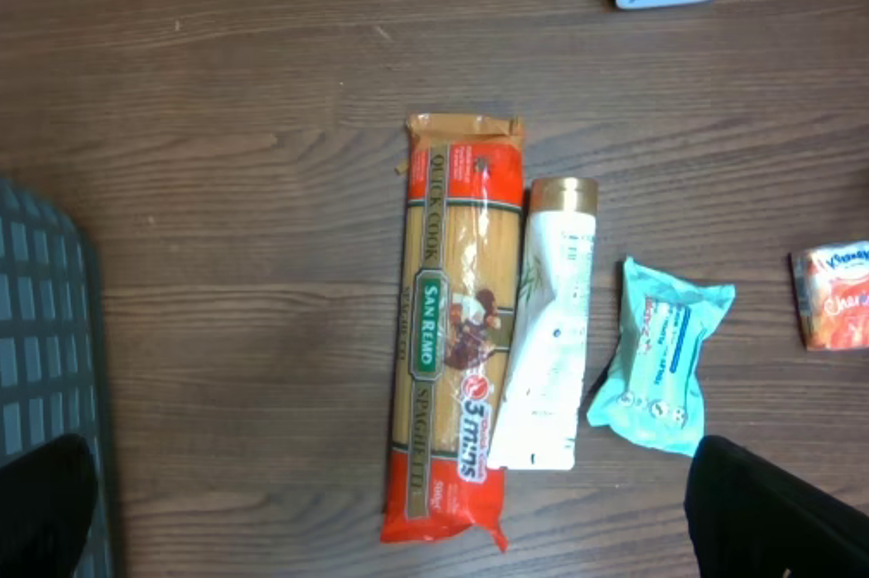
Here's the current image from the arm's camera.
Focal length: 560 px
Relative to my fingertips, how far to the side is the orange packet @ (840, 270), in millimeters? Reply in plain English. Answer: The off-center distance of the orange packet @ (840, 270) from the gripper centerline is 329 mm to the right.
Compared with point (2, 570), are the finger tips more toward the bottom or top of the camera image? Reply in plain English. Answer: The finger tips are nearer the top of the camera image than point (2, 570).
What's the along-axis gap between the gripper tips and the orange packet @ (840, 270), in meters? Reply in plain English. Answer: The approach-axis offset between the TCP and the orange packet @ (840, 270) is 0.286 m.
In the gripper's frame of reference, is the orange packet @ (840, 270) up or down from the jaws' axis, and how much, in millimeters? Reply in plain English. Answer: The up/down move of the end effector in its own frame that lines it up with the orange packet @ (840, 270) is 103 mm down.
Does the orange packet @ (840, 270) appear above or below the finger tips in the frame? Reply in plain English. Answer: In the frame, the orange packet @ (840, 270) is above the finger tips.
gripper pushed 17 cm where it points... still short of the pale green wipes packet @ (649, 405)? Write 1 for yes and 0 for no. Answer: 1
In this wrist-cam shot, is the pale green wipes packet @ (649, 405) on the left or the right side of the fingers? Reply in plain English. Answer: To line up with the pale green wipes packet @ (649, 405), the gripper must shift right.
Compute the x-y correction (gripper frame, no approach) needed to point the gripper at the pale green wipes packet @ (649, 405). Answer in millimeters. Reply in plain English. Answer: The sideways and vertical offset from the gripper's axis to the pale green wipes packet @ (649, 405) is 190 mm to the right and 188 mm down.
